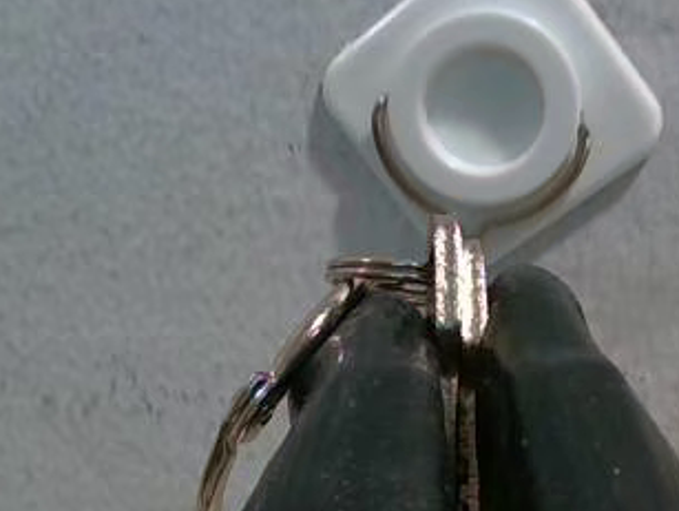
Depth check: is the spot at pixel [551, 149] in front of the spot at pixel [43, 38] from the camera's point of view? Write 1 for yes and 0 for no.
Answer:
1
Depth check: is the spot at pixel [366, 109] in front of the keys at [452, 299] from the camera's point of view? Write 1 for yes and 0 for no.
Answer:
0
Depth check: is the spot at pixel [469, 304] in front of the spot at pixel [98, 284] from the camera's point of view? Write 1 for yes and 0 for no.
Answer:
1
Depth check: is the spot at pixel [60, 268] in front of the spot at pixel [339, 282] from the camera's point of view? Write 1 for yes and 0 for no.
Answer:
0
Based on this photo, what's the distance between the spot at pixel [98, 284] and the keys at [452, 299]?
Answer:
Roughly 8.1 cm.
Using depth, how far is the spot at pixel [60, 268] from the spot at pixel [339, 282]?
Answer:
Roughly 5.8 cm.
